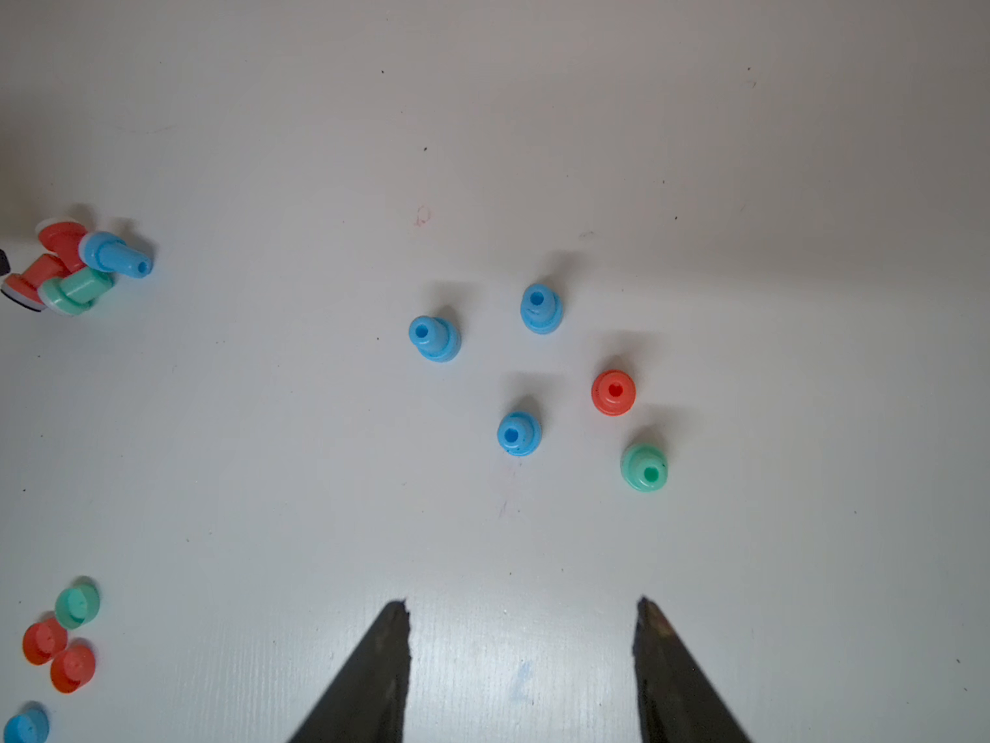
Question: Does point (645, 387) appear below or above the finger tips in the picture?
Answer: above

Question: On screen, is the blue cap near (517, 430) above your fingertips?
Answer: yes

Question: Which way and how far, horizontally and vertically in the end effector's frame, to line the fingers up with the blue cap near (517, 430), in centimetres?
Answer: left 0.4 centimetres, down 4.7 centimetres

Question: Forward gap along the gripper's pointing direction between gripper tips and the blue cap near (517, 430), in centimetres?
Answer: 15.1 centimetres

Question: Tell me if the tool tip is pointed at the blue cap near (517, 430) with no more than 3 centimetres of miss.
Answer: no

